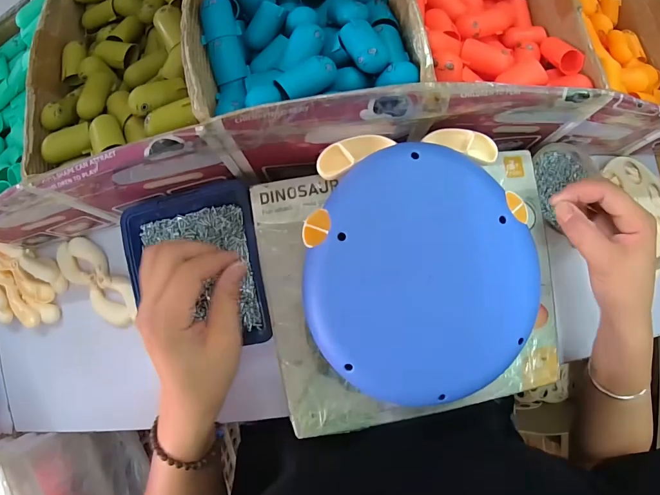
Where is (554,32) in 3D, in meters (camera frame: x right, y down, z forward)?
(0.172, -0.178, 0.244)

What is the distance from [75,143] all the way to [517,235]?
0.931 feet

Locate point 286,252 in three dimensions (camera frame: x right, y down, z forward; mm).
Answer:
(-29, 3, 268)

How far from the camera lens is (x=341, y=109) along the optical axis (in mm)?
208

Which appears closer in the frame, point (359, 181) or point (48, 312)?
point (359, 181)

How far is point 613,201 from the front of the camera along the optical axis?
0.203 meters

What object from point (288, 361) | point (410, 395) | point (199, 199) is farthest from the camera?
point (199, 199)

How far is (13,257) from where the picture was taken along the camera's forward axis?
12.44 inches

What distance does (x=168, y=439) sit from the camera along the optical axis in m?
0.229

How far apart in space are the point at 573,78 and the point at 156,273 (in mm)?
302

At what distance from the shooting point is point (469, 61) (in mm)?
229

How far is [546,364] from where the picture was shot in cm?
26.2

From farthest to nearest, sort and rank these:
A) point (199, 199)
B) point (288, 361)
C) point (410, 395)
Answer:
point (199, 199), point (288, 361), point (410, 395)

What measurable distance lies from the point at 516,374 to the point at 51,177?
13.62 inches

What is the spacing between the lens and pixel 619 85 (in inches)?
8.30

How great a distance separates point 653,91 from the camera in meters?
0.246

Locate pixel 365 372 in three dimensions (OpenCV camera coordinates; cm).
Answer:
(2.1, 7.4, 22.5)

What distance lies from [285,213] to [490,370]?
0.551ft

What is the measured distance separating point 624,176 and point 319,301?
353mm

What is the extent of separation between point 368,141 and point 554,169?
0.187 m

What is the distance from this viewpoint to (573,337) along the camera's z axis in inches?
12.95

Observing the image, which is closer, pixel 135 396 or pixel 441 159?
pixel 441 159
